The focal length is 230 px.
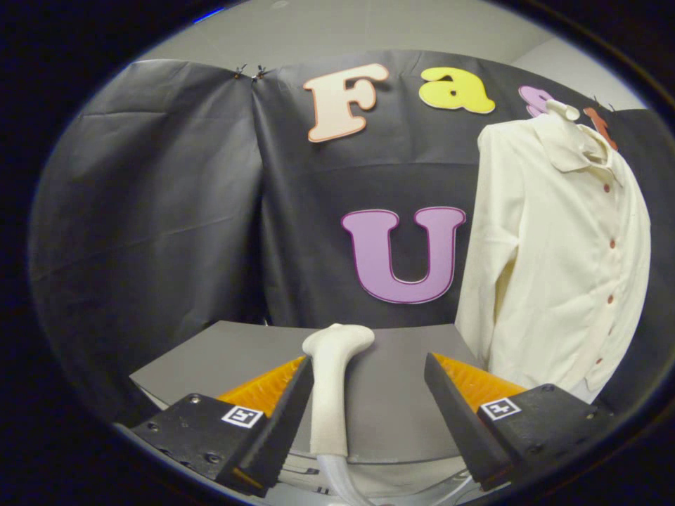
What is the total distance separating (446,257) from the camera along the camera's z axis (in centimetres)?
59.1

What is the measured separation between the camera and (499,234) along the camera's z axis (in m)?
0.252

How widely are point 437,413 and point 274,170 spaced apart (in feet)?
2.467

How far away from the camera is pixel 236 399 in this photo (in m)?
0.083

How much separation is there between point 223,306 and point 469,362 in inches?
24.26

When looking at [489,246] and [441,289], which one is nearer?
[489,246]

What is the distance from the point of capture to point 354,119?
1.876 ft

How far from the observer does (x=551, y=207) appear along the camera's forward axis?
0.219 meters

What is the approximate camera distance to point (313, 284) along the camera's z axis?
728 mm

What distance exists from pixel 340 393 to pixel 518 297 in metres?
0.276

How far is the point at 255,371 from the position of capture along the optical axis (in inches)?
11.61

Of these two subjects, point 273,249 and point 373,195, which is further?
point 273,249

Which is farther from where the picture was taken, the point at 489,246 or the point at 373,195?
the point at 373,195

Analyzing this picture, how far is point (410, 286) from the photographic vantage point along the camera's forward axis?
64.5cm

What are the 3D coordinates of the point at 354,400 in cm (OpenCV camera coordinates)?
(1.3, 19.9, 22.1)

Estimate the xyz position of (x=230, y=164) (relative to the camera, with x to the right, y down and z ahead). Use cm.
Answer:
(-32.8, -30.2, 59.6)

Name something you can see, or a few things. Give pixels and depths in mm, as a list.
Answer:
- steamer (335, 379): 220 mm
- desk (394, 400): 210 mm
- shirt (554, 253): 224 mm

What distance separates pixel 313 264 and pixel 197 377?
0.505 m
